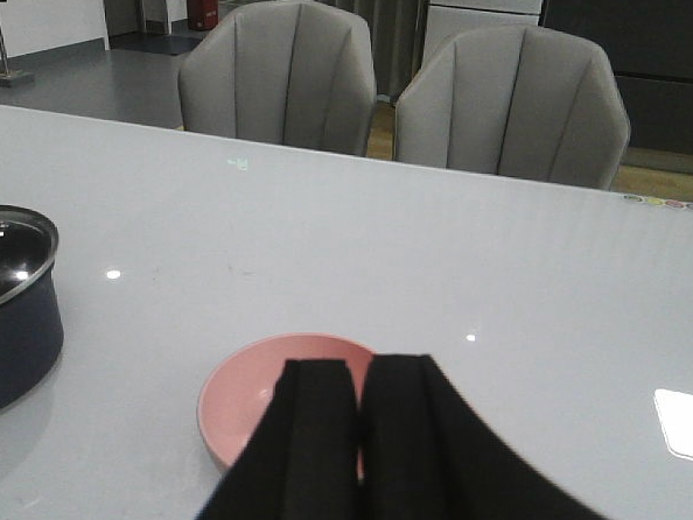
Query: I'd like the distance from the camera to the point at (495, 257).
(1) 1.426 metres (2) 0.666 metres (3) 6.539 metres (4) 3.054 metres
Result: (2)
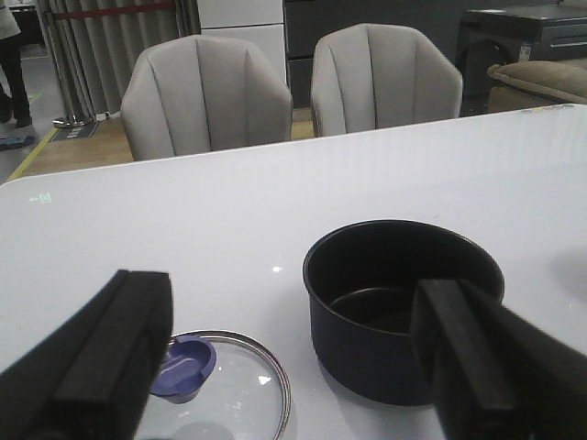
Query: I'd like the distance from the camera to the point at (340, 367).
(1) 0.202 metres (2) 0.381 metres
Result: (2)
